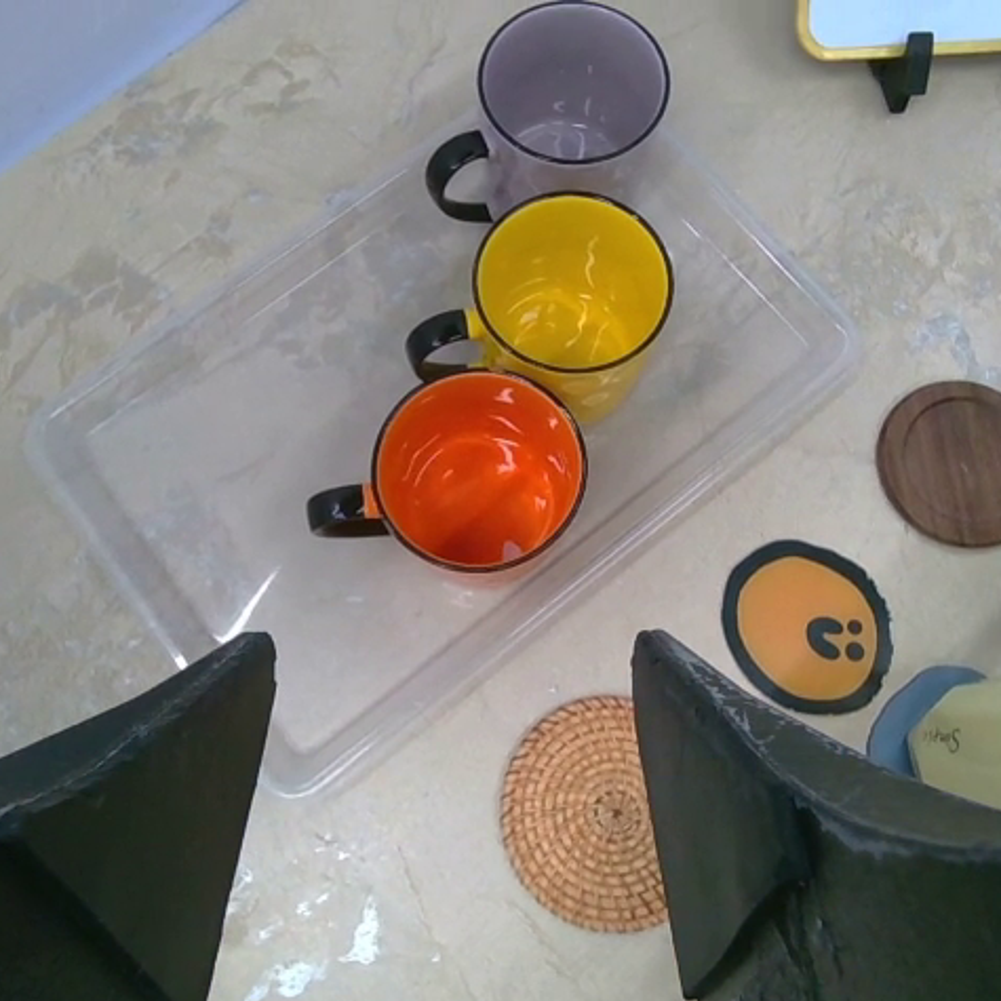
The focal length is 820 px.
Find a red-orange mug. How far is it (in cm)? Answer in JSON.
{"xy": [479, 468], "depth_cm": 41.1}
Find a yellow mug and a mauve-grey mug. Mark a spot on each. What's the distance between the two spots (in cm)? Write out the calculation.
Yellow mug: at (574, 275), depth ≈ 41.6 cm
Mauve-grey mug: at (574, 74), depth ≈ 42.1 cm
Gap across the image ≈ 10.6 cm
Depth gap = 42.1 - 41.6 = 0.5 cm
Straight-line distance = sqrt(gap across the image^2 + depth gap^2) = sqrt(10.6^2 + 0.5^2) = 10.6 cm
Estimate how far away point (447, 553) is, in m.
0.410
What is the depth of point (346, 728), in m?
0.403
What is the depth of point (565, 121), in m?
0.455
